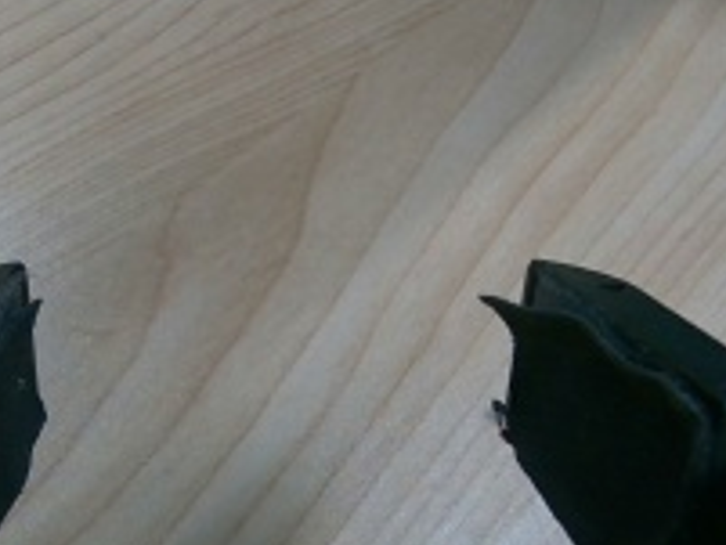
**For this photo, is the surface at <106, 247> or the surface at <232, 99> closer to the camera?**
surface at <106, 247>

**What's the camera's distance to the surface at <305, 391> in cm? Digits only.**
14.2

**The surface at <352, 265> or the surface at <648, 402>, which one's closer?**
surface at <648, 402>

